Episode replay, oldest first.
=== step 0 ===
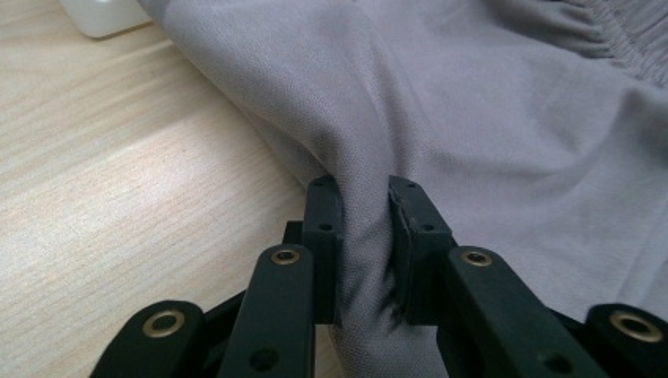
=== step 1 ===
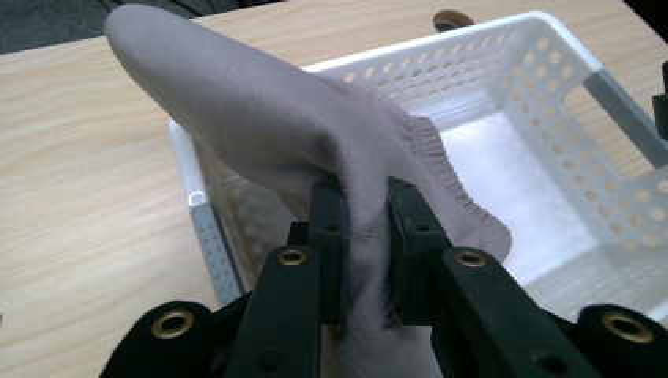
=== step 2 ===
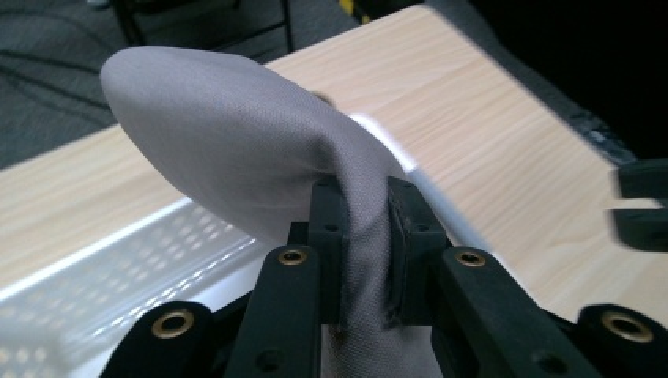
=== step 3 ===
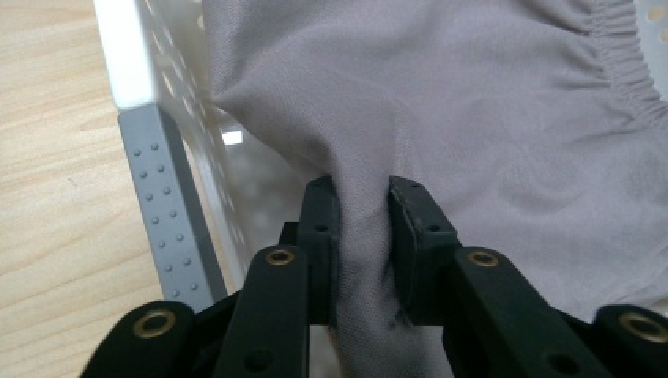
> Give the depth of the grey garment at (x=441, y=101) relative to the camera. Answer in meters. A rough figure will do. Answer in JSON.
{"value_m": 0.15}
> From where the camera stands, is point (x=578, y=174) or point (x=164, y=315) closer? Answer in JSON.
{"value": "point (x=164, y=315)"}
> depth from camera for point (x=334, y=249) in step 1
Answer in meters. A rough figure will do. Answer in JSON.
{"value_m": 0.08}
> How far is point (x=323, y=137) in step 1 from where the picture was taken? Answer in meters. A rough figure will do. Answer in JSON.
{"value_m": 0.10}
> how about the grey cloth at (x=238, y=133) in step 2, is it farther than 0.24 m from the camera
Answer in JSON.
{"value": false}
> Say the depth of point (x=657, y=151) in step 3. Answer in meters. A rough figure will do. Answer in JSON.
{"value_m": 0.16}
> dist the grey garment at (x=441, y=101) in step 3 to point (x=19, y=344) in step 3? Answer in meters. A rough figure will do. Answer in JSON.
{"value_m": 0.21}
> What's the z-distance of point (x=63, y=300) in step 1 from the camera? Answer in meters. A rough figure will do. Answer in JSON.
{"value_m": 0.22}
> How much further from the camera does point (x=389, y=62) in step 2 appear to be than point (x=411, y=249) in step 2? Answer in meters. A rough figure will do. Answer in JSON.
{"value_m": 0.35}
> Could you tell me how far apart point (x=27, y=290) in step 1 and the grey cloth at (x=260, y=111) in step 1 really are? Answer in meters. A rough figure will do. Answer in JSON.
{"value_m": 0.23}
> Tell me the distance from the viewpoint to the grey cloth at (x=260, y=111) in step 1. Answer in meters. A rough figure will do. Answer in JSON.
{"value_m": 0.10}
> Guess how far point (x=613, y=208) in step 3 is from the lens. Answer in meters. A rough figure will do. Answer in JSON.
{"value_m": 0.15}
